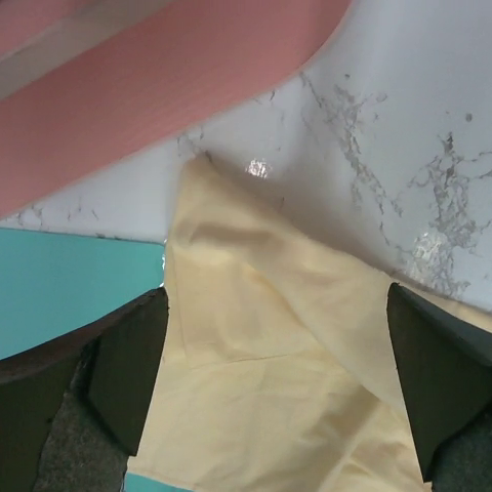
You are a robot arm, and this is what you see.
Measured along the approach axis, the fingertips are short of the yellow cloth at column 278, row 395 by 3.3 cm.
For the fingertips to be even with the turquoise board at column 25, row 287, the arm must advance 9.9 cm.
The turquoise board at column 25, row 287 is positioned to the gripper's left.
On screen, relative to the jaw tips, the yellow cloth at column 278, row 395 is lower.
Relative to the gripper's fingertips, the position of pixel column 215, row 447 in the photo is lower.
